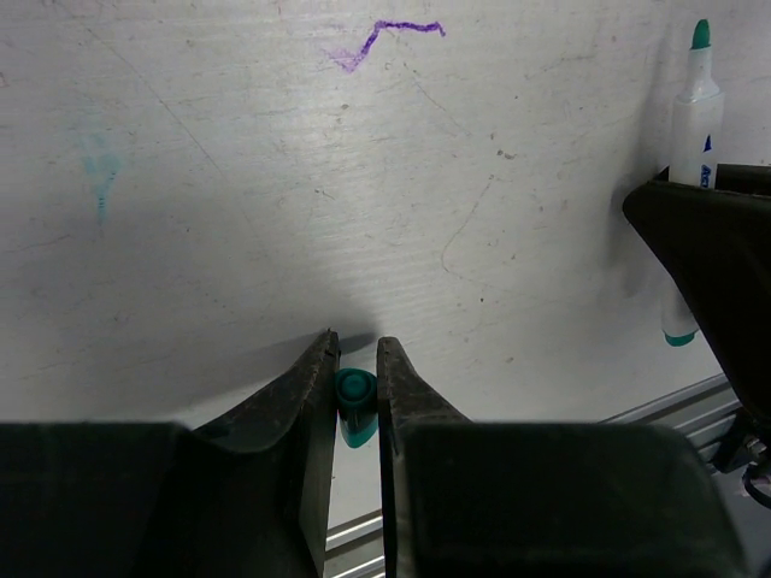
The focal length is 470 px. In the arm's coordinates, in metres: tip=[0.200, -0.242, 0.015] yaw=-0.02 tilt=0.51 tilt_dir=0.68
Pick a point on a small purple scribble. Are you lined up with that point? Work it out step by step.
Small purple scribble: pixel (349, 60)
Where the gripper would land: (359, 346)
Offset right in the image ≈ 0.001 m
Offset up in the image ≈ 0.082 m
Image right, in the arm's axes = (cos(yaw), sin(yaw)) = (cos(-0.02), sin(-0.02)) = (1.000, -0.020)
Image up, in the arm's axes = (-sin(yaw), cos(yaw)) = (0.020, 1.000)
Move = offset right * image right + offset up * image up = 0.001 * (1.000, -0.020) + 0.082 * (0.020, 1.000) = (0.003, 0.082) m
Target = tip + move = (0.200, -0.242) + (0.003, 0.082) = (0.203, -0.160) m
Distance to move = sqrt(0.003^2 + 0.082^2) = 0.082 m
Lined up (within 0.02 m)? 0.082 >= 0.02, so no
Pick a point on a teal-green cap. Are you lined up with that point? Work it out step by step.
Teal-green cap: pixel (702, 29)
Where the gripper would land: (359, 346)
Offset right in the image ≈ 0.102 m
Offset up in the image ≈ 0.086 m
Image right, in the arm's axes = (cos(yaw), sin(yaw)) = (cos(-0.02), sin(-0.02)) = (1.000, -0.020)
Image up, in the arm's axes = (-sin(yaw), cos(yaw)) = (0.020, 1.000)
Move = offset right * image right + offset up * image up = 0.102 * (1.000, -0.020) + 0.086 * (0.020, 1.000) = (0.104, 0.084) m
Target = tip + move = (0.200, -0.242) + (0.104, 0.084) = (0.304, -0.158) m
Distance to move = sqrt(0.104^2 + 0.084^2) = 0.134 m
Lined up (within 0.02 m)? 0.134 >= 0.02, so no
